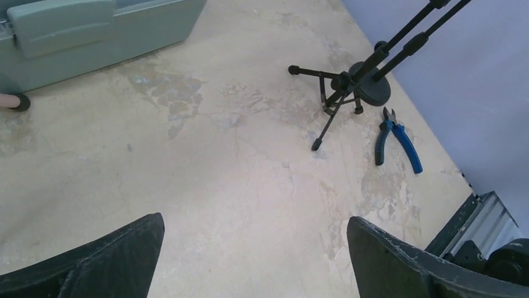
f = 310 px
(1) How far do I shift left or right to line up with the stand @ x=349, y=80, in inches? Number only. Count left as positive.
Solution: -5.3
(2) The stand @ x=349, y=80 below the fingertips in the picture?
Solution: no
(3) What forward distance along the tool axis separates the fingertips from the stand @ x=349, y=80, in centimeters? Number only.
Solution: 36.1
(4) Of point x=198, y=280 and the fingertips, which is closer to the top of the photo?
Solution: the fingertips
